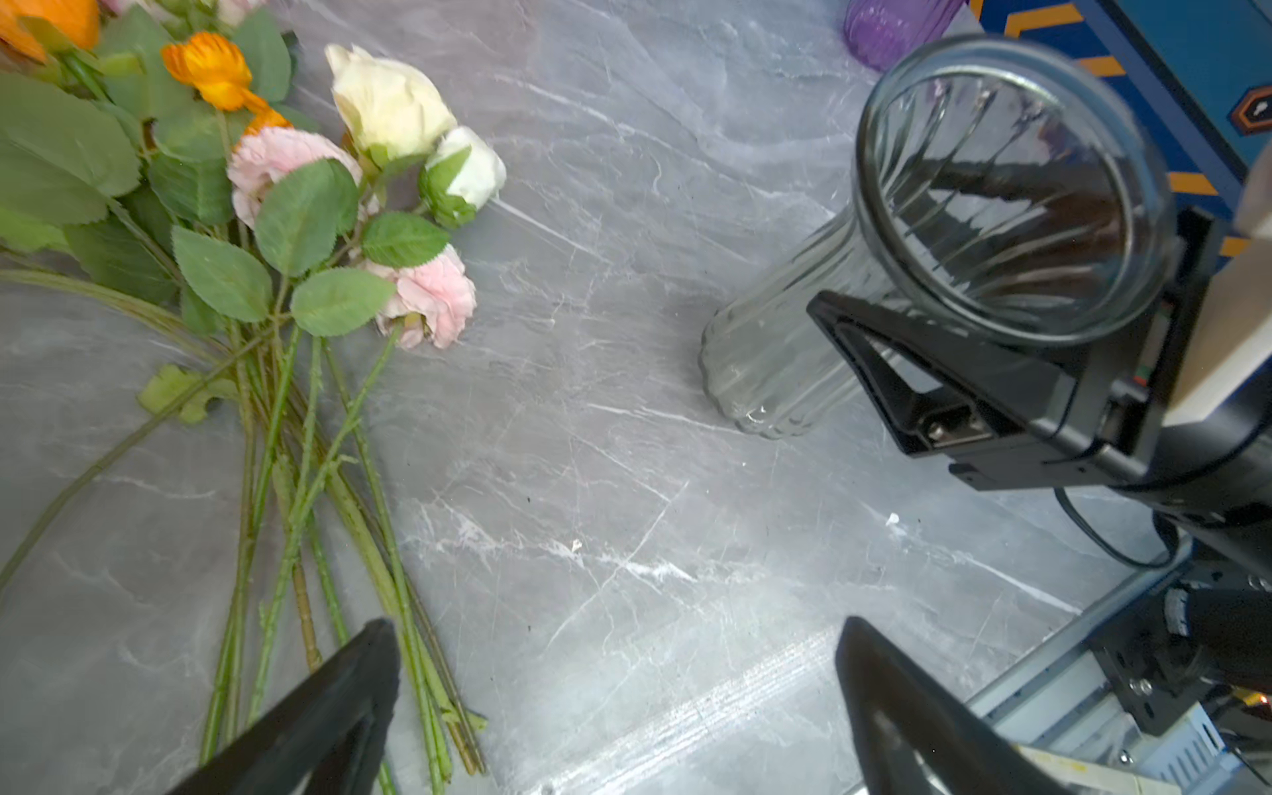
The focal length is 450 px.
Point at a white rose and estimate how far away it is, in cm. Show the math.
Position in the image: (391, 106)
Endpoints: (341, 117), (424, 75)
Size in pixels = √((424 − 341)² + (117 − 75)²) = 93 px
True size ≈ 5.9 cm
Depth = focal length × true size / size in pixels = 450 × 5.9 / 93 = 28.5 cm
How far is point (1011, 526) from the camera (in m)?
0.370
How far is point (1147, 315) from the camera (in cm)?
14.3
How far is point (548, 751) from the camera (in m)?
0.261
